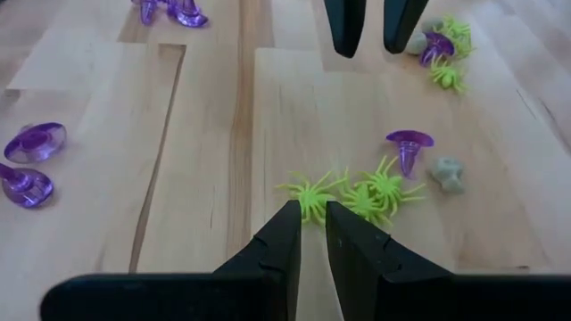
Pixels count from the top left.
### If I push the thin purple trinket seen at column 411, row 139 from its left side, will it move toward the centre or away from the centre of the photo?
Away from the centre

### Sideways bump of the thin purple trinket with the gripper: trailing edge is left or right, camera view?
Left

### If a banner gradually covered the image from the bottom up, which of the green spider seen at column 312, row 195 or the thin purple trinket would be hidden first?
The green spider

